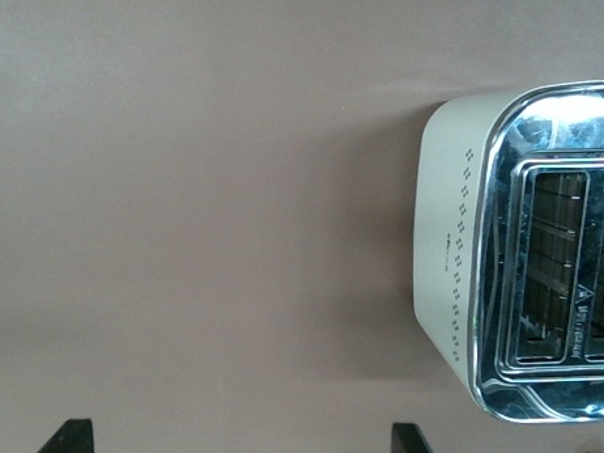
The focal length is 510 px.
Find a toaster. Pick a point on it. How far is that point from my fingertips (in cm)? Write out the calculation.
Where the fingertips would meet: pixel (247, 434), depth ≈ 16.4 cm
Toaster: pixel (554, 211), depth ≈ 36.2 cm
Ahead = object depth - fingertip depth = 36.2 - 16.4 = 19.8 cm
Right of the fingertips ≈ 20.8 cm
Down from the fingertips ≈ -8.7 cm
Distance = sqrt(ahead^2 + right^2 + down^2) = sqrt(19.8^2 + 20.8^2 + (-8.7)^2) = 30.0 cm
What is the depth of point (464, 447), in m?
0.588
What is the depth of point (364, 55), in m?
0.483
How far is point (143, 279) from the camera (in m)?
0.531
